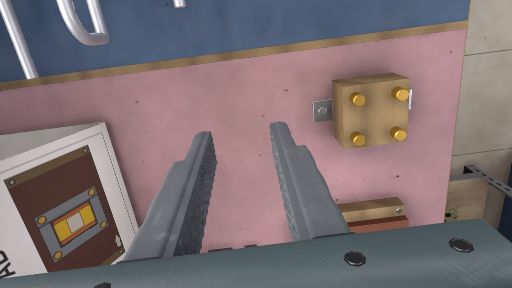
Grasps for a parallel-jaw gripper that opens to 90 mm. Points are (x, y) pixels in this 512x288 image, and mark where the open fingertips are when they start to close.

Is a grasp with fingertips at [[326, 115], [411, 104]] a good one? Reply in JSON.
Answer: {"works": true}

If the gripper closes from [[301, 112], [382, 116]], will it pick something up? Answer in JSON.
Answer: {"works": false, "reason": "finger_hits_object"}

